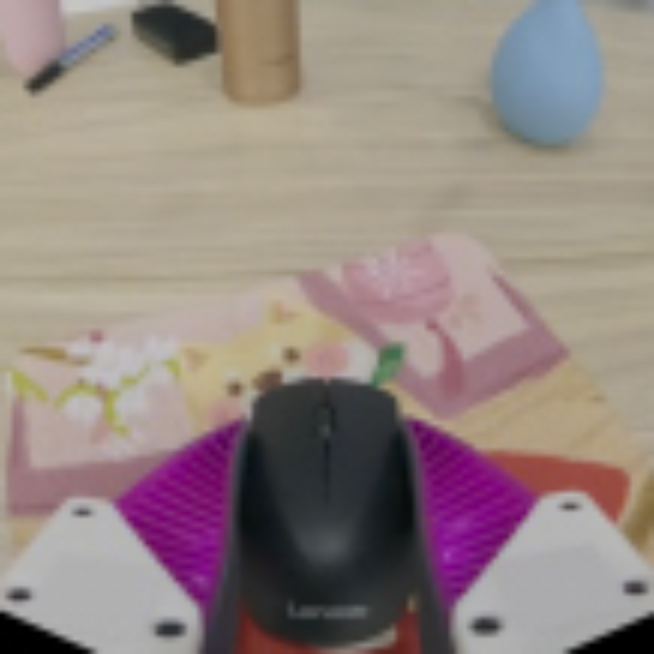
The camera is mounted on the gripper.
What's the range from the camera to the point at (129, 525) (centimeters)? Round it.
10 centimeters or so.
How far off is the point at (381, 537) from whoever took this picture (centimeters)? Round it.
The point at (381, 537) sits about 12 centimeters away.
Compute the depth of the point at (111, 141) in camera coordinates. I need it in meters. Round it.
Looks like 0.35 meters.
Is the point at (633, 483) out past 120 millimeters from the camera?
Yes.
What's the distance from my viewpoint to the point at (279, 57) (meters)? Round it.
About 0.35 meters from the camera.
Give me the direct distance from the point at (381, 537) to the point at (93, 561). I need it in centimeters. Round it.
Just about 7 centimeters.
